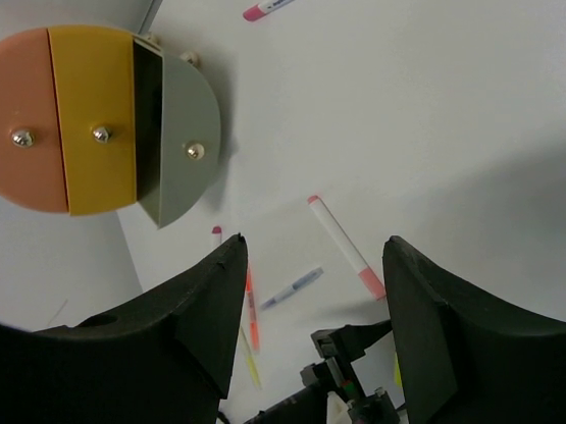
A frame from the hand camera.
Input: L/R offset to the yellow-orange drawer seen at column 92, row 56 from the tips? (in centimetres) Positive means right.
Output: -24.0
Input: How far forward must the end effector still travel before its fingertips draw level with the yellow-orange drawer seen at column 92, row 56? (in centimetres)
Output: 30.3
